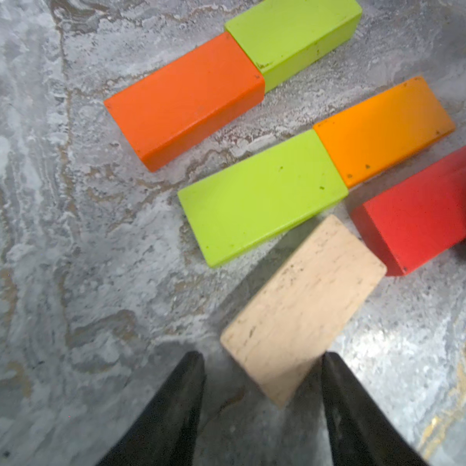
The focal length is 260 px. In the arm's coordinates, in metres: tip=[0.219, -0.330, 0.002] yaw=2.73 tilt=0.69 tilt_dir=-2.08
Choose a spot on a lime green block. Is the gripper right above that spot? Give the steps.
Lime green block: pixel (260, 193)
Spot straight below the gripper: (264, 367)
Error right in the picture ≈ -0.003 m
Error up in the picture ≈ 0.057 m
Picture right, in the arm's axes = (cos(yaw), sin(yaw)) = (cos(2.73), sin(2.73)) = (-0.916, 0.400)
Picture up, in the arm's axes = (-sin(yaw), cos(yaw)) = (-0.400, -0.916)
Move = error right × picture right + error up × picture up = -0.003 × (-0.916, 0.400) + 0.057 × (-0.400, -0.916) = (-0.020, -0.053) m
Target = tip + move = (0.219, -0.330) + (-0.020, -0.053) = (0.199, -0.383) m
Length of the move = √((-0.020)² + (-0.053)²) = 0.057 m
Lined up (within 0.02 m)? 0.057 ≥ 0.02, so no
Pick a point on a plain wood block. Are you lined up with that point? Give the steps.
Plain wood block: pixel (303, 307)
Spot straight below the gripper: (264, 367)
Error right in the picture ≈ 0.010 m
Error up in the picture ≈ 0.021 m
Picture right, in the arm's axes = (cos(yaw), sin(yaw)) = (cos(2.73), sin(2.73)) = (-0.916, 0.400)
Picture up, in the arm's axes = (-sin(yaw), cos(yaw)) = (-0.400, -0.916)
Move = error right × picture right + error up × picture up = 0.010 × (-0.916, 0.400) + 0.021 × (-0.400, -0.916) = (-0.018, -0.015) m
Target = tip + move = (0.219, -0.330) + (-0.018, -0.015) = (0.201, -0.345) m
Length of the move = √((-0.018)² + (-0.015)²) = 0.023 m
Lined up (within 0.02 m)? 0.023 ≥ 0.02, so no
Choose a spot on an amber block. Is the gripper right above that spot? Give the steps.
Amber block: pixel (384, 129)
Spot straight below the gripper: (264, 367)
Error right in the picture ≈ 0.045 m
Error up in the picture ≈ 0.082 m
Picture right, in the arm's axes = (cos(yaw), sin(yaw)) = (cos(2.73), sin(2.73)) = (-0.916, 0.400)
Picture up, in the arm's axes = (-sin(yaw), cos(yaw)) = (-0.400, -0.916)
Move = error right × picture right + error up × picture up = 0.045 × (-0.916, 0.400) + 0.082 × (-0.400, -0.916) = (-0.074, -0.057) m
Target = tip + move = (0.219, -0.330) + (-0.074, -0.057) = (0.145, -0.387) m
Length of the move = √((-0.074)² + (-0.057)²) = 0.093 m
Lined up (within 0.02 m)? 0.093 ≥ 0.02, so no
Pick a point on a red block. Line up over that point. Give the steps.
Red block: pixel (433, 206)
Spot straight below the gripper: (264, 367)
Error right in the picture ≈ 0.058 m
Error up in the picture ≈ 0.053 m
Picture right, in the arm's axes = (cos(yaw), sin(yaw)) = (cos(2.73), sin(2.73)) = (-0.916, 0.400)
Picture up, in the arm's axes = (-sin(yaw), cos(yaw)) = (-0.400, -0.916)
Move = error right × picture right + error up × picture up = 0.058 × (-0.916, 0.400) + 0.053 × (-0.400, -0.916) = (-0.074, -0.025) m
Target = tip + move = (0.219, -0.330) + (-0.074, -0.025) = (0.145, -0.355) m
Length of the move = √((-0.074)² + (-0.025)²) = 0.078 m
Lined up already (within 0.02 m)? 0.078 ≥ 0.02, so no
